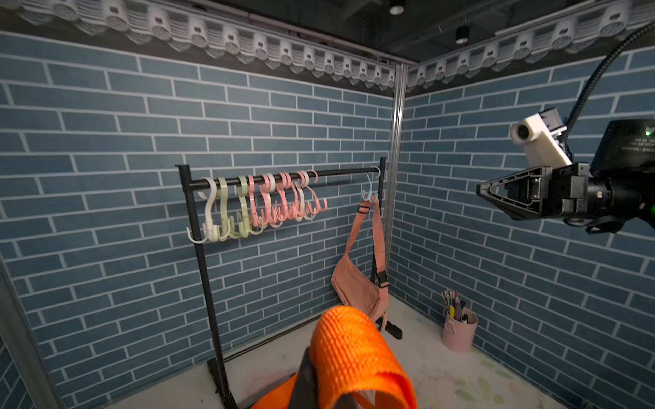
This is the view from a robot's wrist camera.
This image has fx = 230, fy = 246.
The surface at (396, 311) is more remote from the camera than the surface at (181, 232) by 35 cm.
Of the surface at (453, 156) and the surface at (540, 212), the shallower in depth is the surface at (540, 212).
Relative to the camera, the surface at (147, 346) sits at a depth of 65 cm.
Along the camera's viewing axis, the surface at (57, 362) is 55 cm out.
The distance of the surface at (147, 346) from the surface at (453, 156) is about 115 cm.
